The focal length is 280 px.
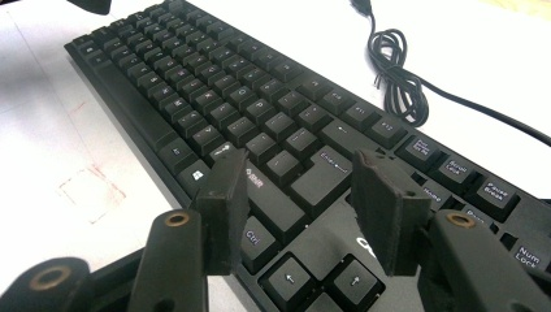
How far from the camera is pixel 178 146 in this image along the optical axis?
16.8cm

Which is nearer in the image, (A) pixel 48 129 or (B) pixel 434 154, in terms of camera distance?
(B) pixel 434 154

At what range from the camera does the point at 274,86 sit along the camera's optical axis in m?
0.192

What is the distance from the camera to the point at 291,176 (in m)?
0.150

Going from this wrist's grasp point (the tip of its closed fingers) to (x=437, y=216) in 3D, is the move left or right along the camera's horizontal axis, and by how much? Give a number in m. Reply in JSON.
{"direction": "right", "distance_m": 0.031}

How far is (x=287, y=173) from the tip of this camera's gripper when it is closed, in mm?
37

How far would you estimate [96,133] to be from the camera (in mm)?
207

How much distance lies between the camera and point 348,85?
0.225 meters

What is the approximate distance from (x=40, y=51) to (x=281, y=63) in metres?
0.259

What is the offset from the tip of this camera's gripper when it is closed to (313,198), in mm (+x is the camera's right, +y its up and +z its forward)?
(10, -14, 26)

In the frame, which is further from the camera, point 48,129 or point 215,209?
point 48,129

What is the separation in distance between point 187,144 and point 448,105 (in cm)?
18.4

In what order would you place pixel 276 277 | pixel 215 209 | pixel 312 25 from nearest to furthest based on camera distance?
pixel 215 209 < pixel 276 277 < pixel 312 25

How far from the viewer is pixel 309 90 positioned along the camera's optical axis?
7.34 inches

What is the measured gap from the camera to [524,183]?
16.0cm

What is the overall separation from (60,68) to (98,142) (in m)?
0.123

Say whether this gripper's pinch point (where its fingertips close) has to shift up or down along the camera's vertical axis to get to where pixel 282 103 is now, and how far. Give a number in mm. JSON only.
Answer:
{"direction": "up", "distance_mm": 40}

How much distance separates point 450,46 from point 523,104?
0.083m

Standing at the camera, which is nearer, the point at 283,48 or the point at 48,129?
the point at 48,129

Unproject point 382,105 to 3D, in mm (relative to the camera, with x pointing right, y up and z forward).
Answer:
(79, 36, 208)

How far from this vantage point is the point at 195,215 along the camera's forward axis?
7.0 cm

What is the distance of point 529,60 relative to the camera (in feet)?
0.761

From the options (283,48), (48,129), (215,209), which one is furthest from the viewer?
(283,48)

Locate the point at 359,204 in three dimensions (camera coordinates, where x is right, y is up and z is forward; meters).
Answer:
(0.029, -0.017, 0.096)

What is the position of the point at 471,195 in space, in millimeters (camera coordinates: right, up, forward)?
(94, -19, 135)

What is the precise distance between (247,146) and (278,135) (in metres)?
0.019

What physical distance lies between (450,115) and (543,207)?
85 mm
